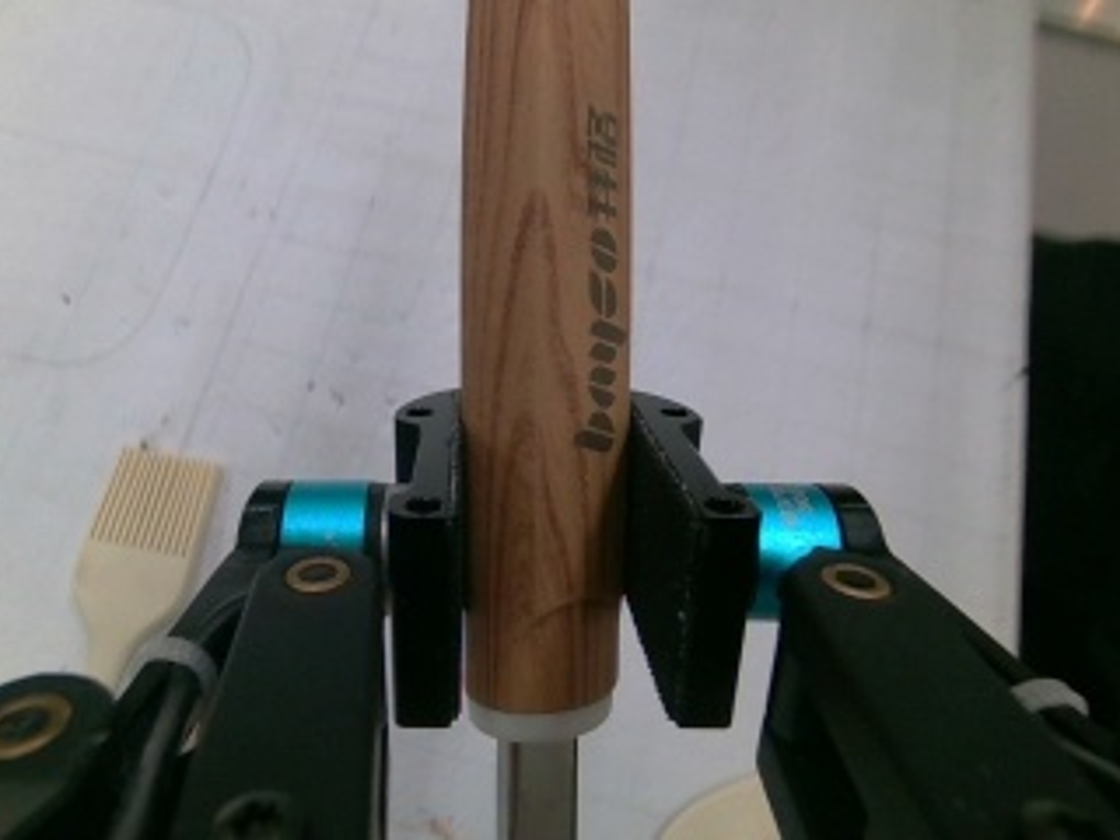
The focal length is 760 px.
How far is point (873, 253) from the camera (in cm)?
25.3
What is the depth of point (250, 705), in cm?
5.4
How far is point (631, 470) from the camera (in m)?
0.089
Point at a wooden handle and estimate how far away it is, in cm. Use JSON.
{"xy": [544, 250], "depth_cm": 8.2}
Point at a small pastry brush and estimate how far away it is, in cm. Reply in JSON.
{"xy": [148, 533], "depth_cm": 21.5}
